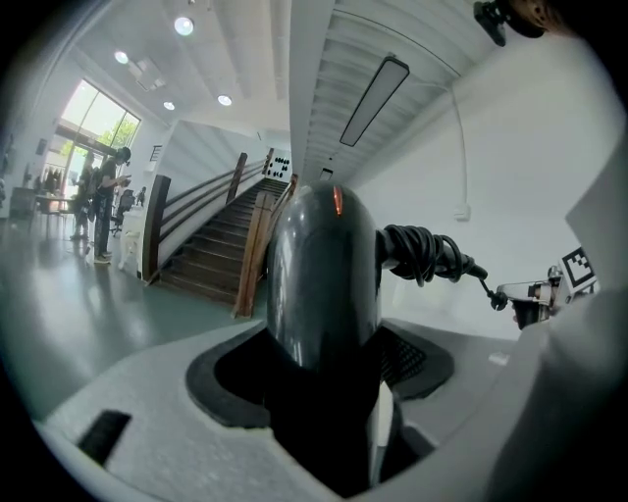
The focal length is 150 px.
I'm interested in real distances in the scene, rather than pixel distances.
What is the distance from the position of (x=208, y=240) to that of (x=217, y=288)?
35.94 inches

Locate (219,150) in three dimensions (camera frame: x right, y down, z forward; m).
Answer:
(-1.840, -1.862, 2.172)

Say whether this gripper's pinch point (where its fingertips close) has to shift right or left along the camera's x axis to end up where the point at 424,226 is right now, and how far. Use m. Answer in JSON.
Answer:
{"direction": "right", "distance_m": 0.793}

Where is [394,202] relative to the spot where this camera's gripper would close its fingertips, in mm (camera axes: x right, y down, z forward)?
(798, -544, 1292)

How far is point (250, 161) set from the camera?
3.74m

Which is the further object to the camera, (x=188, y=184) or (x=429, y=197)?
(x=188, y=184)

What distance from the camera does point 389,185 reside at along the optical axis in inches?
61.61

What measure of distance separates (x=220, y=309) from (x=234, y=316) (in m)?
0.22

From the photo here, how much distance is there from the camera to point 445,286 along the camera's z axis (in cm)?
64.6

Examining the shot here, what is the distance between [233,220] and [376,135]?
2.90 m

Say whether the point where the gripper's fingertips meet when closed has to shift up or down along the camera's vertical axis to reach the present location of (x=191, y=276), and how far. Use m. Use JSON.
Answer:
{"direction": "down", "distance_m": 0.305}

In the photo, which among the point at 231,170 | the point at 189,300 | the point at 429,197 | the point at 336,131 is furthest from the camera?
the point at 231,170

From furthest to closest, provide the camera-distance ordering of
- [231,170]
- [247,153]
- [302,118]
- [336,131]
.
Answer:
1. [247,153]
2. [231,170]
3. [336,131]
4. [302,118]

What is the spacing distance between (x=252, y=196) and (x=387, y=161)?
332.1 centimetres

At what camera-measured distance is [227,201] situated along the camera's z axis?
10.171ft

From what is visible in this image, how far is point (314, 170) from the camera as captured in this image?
132.08 inches

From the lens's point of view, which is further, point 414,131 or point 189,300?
point 189,300

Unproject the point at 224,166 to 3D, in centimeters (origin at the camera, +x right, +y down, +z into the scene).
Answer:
(-192.7, -172.8, 253.1)

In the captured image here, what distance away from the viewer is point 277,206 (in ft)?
6.97

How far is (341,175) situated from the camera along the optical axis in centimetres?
325.8

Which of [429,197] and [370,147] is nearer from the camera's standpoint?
[429,197]

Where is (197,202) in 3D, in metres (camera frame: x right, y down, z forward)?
(-2.018, -0.795, 2.039)

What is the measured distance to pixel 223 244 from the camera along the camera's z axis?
2.10 meters

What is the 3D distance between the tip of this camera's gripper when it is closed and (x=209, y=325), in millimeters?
1588

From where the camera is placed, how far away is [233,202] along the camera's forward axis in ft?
10.37

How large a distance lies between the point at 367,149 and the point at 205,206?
9.801 ft

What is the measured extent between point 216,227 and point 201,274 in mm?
1070
